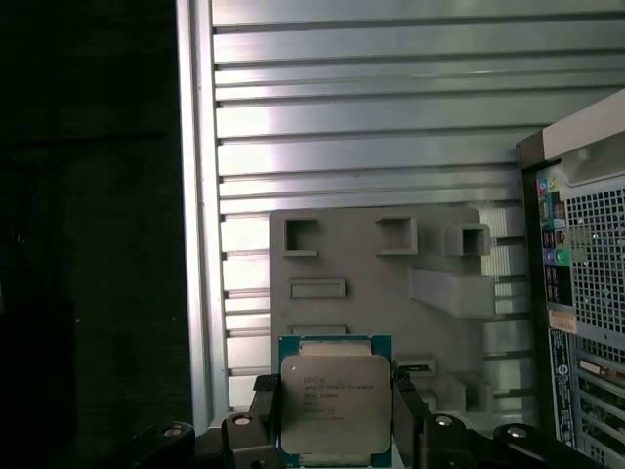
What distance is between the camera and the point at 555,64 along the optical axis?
413 millimetres

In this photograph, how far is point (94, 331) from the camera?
1214 millimetres

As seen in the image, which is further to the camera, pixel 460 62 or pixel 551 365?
pixel 460 62

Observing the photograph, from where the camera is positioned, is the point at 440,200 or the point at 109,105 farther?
the point at 109,105

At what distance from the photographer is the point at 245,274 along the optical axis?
40.1 cm

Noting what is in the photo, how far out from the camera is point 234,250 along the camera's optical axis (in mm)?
402

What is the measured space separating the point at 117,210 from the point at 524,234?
3.867ft

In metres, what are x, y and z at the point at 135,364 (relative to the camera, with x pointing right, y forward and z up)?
(-0.552, 1.213, -0.398)

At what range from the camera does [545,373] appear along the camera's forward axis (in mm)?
389

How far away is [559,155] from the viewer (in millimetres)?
336

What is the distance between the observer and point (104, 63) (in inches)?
48.46

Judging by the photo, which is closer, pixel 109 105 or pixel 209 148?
pixel 209 148

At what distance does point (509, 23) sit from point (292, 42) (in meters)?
0.235

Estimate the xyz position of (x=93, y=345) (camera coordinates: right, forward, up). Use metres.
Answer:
(-0.686, 1.213, -0.337)

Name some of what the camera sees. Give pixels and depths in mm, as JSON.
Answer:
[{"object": "computer case", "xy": [591, 323], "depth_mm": 327}, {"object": "cpu", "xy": [334, 386], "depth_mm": 149}, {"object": "grey moulded block", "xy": [391, 283], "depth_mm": 396}, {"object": "slatted metal bench", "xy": [371, 128], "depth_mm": 407}]

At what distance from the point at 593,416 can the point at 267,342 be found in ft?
1.048

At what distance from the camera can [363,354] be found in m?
0.152

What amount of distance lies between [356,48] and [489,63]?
0.143m
